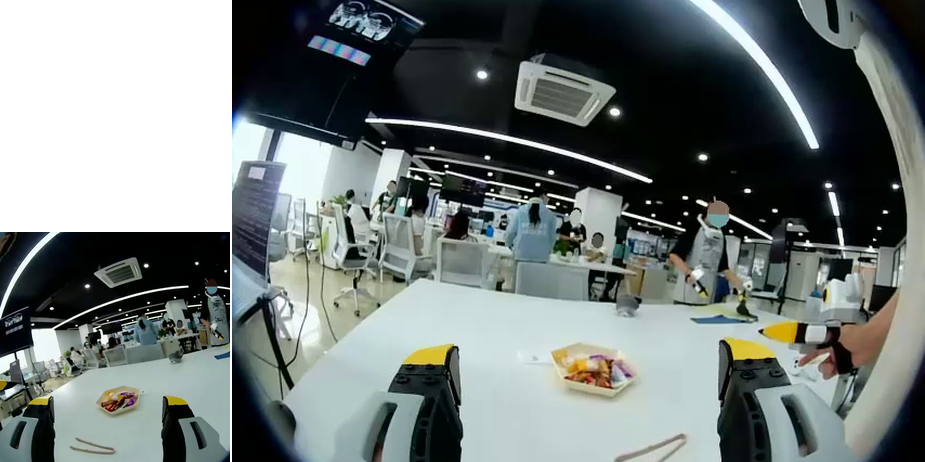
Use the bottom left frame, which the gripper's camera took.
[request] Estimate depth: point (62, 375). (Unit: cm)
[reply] The z-distance from the camera to point (62, 375) is 399.3cm.
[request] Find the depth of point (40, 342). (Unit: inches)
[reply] The z-distance from the camera to point (40, 342) is 165.4in.
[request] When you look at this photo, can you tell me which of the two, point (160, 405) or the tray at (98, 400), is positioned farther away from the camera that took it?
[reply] Given point (160, 405) and the tray at (98, 400), the farther one from the lens is the tray at (98, 400).
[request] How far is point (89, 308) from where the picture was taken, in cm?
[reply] Point (89, 308) is at a depth of 432.3cm.
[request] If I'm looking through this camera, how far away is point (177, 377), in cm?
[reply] In camera coordinates, point (177, 377) has a depth of 50.3cm.
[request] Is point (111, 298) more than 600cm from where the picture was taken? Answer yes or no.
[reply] No.
